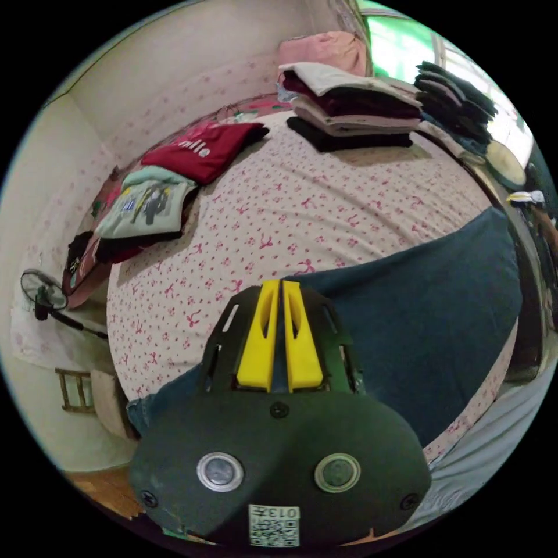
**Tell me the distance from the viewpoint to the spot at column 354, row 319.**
20.4 centimeters

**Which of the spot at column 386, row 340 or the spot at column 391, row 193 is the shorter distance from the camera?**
the spot at column 386, row 340

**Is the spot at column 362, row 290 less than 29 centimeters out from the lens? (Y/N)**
Y

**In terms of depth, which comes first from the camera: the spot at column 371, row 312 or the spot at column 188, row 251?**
the spot at column 371, row 312

